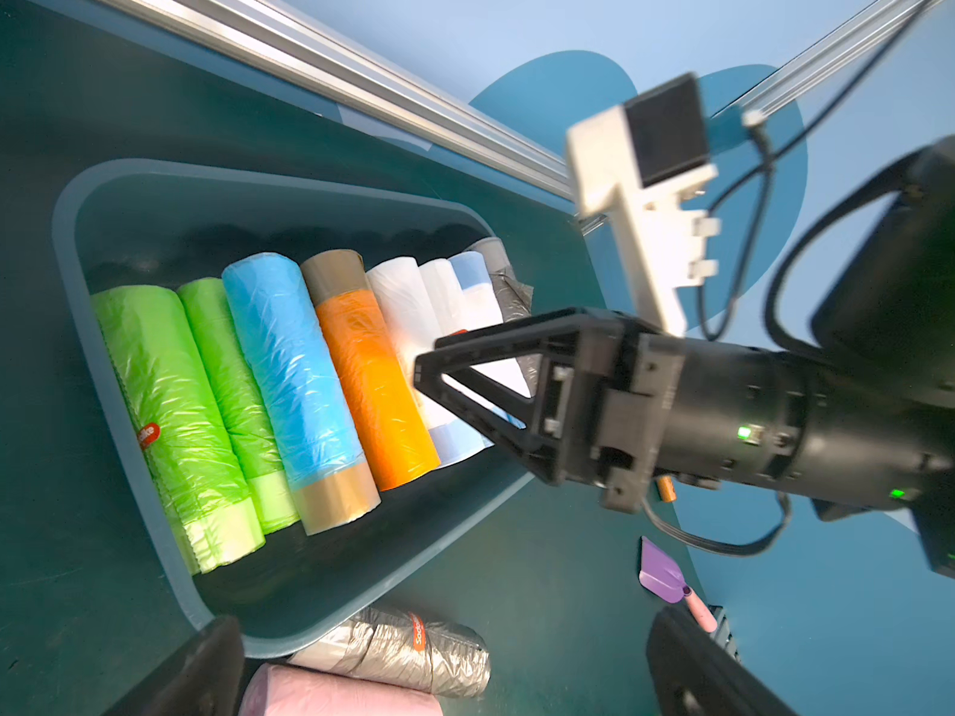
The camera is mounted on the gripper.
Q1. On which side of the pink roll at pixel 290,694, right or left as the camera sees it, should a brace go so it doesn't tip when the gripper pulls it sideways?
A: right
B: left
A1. A

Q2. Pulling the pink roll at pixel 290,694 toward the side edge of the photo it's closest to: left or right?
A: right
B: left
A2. B

